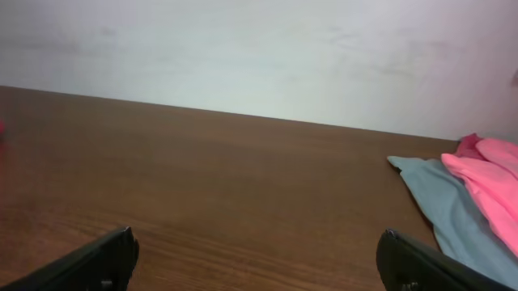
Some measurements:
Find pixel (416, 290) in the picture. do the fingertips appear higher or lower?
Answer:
higher
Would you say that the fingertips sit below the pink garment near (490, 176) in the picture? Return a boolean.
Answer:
true
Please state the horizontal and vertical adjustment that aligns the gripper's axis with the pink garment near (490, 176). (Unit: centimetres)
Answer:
34.1 centimetres to the right, 13.0 centimetres down
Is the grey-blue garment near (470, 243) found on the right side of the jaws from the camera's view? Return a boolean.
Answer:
true
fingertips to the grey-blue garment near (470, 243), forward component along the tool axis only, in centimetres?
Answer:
16.1 centimetres
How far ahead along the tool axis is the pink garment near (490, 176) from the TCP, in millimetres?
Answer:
259 millimetres
